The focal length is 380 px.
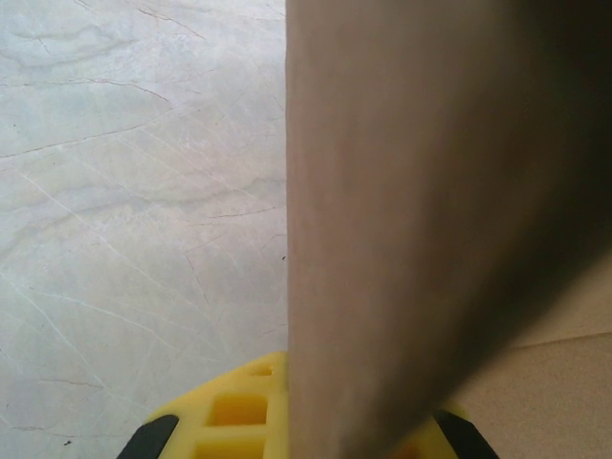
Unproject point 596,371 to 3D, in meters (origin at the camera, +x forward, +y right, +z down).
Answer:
(0.157, 0.125, 0.059)

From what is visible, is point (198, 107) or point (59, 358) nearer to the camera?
point (59, 358)

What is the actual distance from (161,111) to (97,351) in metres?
0.13

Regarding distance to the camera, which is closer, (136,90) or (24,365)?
(24,365)

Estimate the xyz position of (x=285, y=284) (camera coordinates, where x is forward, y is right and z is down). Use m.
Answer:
(0.167, -0.007, 0.024)

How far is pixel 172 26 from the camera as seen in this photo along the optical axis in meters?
0.23

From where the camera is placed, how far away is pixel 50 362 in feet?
0.48

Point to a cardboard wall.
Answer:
(421, 210)

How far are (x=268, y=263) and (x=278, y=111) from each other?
3.56 inches

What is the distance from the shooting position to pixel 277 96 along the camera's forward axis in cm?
21.5

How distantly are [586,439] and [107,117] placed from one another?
0.27m

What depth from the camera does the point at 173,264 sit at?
16.8 cm

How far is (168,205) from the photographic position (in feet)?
0.59

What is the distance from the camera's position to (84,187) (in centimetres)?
18.3

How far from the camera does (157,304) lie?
6.30 inches

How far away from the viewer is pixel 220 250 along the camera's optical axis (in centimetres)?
17.2

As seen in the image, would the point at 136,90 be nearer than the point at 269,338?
No
